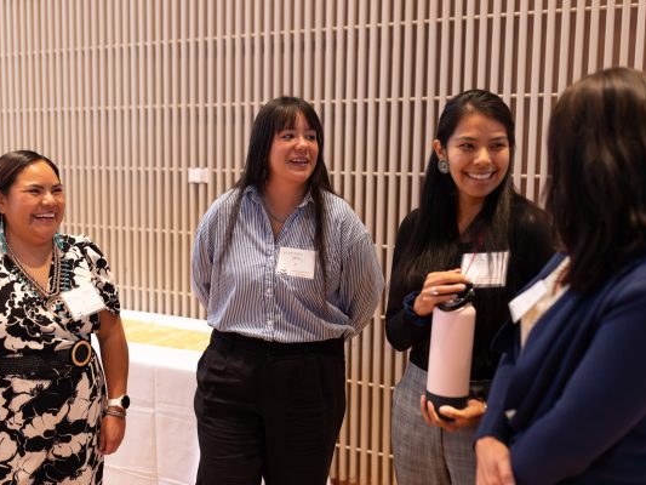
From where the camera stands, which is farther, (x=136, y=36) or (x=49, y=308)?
(x=136, y=36)

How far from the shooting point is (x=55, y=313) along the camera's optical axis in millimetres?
2000

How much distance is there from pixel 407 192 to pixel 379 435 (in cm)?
132

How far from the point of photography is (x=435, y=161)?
1793mm

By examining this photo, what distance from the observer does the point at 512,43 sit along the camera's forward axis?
9.76 ft

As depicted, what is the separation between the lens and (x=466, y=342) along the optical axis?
57.5 inches

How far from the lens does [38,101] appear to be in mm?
4432

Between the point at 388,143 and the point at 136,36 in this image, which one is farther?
the point at 136,36

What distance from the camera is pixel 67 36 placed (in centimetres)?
430

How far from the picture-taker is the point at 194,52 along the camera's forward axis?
3.87m

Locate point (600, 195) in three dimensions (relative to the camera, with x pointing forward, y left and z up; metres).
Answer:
(1.04, -0.45, 0.08)

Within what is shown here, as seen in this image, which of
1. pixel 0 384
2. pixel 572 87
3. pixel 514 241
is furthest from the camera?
pixel 0 384

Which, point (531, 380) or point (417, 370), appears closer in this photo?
point (531, 380)

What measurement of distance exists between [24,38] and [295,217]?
3365 mm

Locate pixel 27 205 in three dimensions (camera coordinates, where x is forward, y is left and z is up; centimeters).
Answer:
(201, 94, 12)

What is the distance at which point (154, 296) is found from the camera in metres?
4.16

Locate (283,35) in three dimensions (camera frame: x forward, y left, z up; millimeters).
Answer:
(3581, 226, 1168)

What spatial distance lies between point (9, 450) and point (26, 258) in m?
0.60

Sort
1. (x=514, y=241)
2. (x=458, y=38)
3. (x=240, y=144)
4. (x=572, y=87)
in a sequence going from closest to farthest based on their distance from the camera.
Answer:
(x=572, y=87) → (x=514, y=241) → (x=458, y=38) → (x=240, y=144)

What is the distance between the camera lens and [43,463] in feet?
6.62

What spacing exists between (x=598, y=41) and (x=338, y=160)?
1.37 metres

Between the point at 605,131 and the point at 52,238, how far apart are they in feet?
5.80

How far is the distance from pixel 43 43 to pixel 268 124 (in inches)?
121
